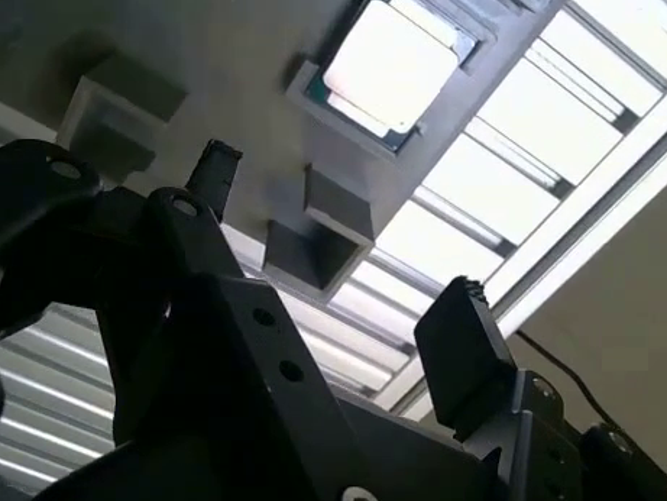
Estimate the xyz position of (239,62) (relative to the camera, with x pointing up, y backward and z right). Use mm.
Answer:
(76, -233, -38)

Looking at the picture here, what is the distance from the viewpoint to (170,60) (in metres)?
0.231

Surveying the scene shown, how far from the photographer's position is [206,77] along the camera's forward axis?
0.772 ft

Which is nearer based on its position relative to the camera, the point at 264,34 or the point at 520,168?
the point at 264,34

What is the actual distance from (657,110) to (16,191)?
262 mm

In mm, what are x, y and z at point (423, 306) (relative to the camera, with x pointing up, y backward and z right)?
(-30, -309, 48)

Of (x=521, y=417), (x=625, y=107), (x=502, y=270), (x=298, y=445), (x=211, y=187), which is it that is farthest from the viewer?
(x=502, y=270)

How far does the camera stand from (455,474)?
8.6 cm

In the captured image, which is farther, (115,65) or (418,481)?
(115,65)

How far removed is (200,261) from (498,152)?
0.205m

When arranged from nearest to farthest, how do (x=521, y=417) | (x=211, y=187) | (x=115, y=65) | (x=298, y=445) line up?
(x=298, y=445) → (x=521, y=417) → (x=211, y=187) → (x=115, y=65)

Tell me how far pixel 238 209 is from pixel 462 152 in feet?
0.351

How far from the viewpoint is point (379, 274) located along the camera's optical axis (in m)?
0.298

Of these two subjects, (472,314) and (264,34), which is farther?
(264,34)

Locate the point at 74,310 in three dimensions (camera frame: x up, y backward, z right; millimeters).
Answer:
(-33, -306, -140)

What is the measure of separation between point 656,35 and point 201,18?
18.7 cm

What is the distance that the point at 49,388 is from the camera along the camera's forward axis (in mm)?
333

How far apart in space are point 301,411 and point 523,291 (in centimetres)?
25.8

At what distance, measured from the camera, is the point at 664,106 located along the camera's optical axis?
25.5 centimetres

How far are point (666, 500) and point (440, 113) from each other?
0.179m

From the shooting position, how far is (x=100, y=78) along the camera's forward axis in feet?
0.659

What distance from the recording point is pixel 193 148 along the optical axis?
252 millimetres

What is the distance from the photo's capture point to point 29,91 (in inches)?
9.34
